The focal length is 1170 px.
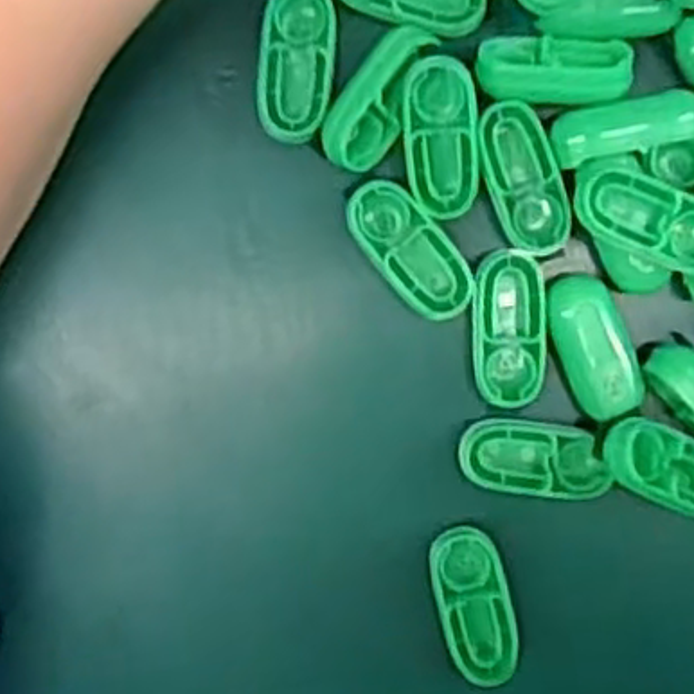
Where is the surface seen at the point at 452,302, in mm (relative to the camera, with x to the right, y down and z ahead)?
(23, -10, 257)

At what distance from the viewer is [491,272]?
0.835 feet

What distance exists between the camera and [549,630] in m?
0.28

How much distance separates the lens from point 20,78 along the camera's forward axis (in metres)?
0.19

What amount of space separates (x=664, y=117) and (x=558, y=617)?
119 mm

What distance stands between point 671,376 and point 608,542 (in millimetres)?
52

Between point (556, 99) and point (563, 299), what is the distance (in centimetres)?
4.3

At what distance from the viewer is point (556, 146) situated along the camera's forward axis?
25.3 cm

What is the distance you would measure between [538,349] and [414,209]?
0.135 ft

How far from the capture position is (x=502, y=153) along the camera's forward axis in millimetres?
254

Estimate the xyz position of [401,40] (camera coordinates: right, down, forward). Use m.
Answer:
(0.012, -0.066, 0.248)

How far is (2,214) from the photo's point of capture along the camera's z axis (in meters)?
0.22

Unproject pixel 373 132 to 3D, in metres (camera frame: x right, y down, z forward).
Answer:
(0.006, -0.047, 0.256)

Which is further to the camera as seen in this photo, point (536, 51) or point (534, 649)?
point (534, 649)

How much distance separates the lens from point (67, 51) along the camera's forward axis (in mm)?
195

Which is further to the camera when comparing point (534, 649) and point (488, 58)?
point (534, 649)

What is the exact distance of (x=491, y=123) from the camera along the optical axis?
253mm

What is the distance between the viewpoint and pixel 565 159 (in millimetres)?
253

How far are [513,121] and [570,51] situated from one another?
20 millimetres

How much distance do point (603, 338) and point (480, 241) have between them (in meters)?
0.04
